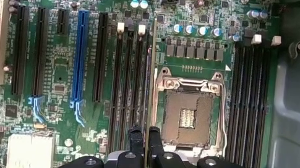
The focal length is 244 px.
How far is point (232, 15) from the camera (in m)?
0.255
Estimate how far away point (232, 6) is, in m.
0.255
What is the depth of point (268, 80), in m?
0.252
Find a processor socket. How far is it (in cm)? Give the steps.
Location: (186, 114)
Endpoints: (186, 148), (193, 78)
Size in pixels = sqrt((193 - 186)^2 + (148 - 78)^2) = 70 px
Real size ≈ 7.4 cm
Distance = focal length * real size / size in pixels = 244 * 7.4 / 70 = 25.8 cm
